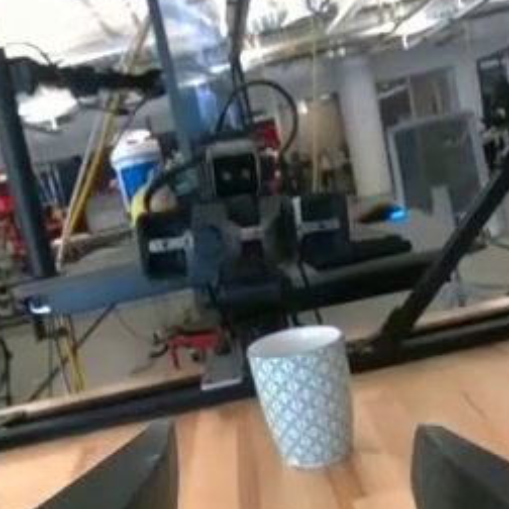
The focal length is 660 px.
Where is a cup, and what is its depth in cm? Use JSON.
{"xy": [303, 396], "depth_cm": 50.0}
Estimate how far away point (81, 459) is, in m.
0.63
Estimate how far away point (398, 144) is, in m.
3.10
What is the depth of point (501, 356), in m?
0.64
